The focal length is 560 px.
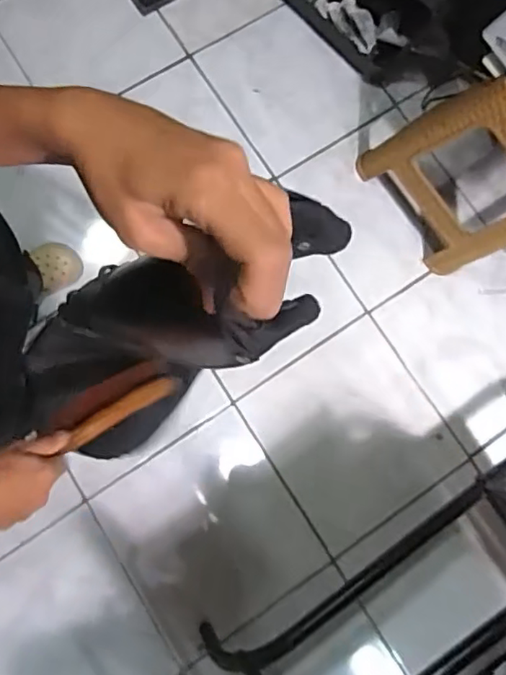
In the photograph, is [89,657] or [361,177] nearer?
[89,657]

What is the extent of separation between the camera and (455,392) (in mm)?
1514

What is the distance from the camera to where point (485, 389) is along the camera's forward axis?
1.529 meters

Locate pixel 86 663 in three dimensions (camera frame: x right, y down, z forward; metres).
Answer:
(-0.372, 0.675, 1.287)

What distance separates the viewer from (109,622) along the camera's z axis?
4.248 feet

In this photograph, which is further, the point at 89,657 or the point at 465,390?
the point at 465,390

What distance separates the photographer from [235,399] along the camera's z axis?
1357mm

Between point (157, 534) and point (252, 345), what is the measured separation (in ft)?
3.760

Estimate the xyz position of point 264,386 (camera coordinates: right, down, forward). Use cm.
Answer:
(0.8, 9.8, 137.9)

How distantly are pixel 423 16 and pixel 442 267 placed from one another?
0.598 metres

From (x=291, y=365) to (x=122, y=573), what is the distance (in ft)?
1.943

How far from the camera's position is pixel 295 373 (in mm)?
1401

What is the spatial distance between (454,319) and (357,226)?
1.067ft

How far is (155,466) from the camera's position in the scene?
1342 mm

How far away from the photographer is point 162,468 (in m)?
1.343

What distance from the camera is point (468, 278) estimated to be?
61.00 inches

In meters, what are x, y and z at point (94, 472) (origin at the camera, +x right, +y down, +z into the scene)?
(-0.372, 0.294, 1.296)

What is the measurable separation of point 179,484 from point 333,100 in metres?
1.034

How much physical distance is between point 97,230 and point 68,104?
1.093 meters

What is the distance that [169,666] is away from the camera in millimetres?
1303
